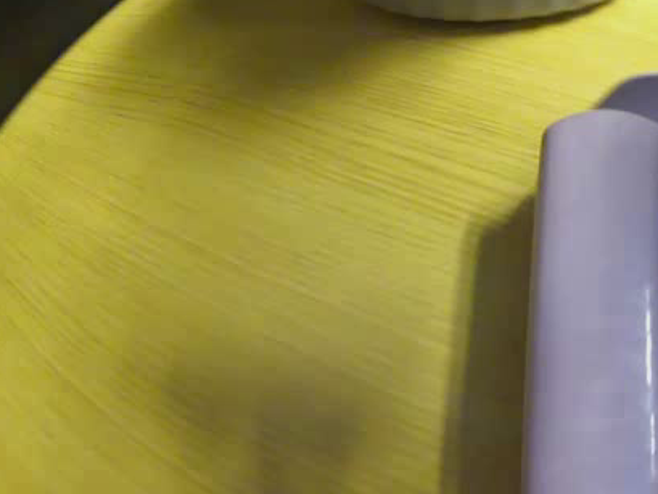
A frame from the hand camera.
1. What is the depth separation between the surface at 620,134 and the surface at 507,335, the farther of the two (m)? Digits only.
0.038
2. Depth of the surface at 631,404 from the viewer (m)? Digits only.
0.095
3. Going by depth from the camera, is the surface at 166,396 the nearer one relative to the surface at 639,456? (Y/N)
N
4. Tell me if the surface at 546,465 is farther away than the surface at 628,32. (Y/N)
N
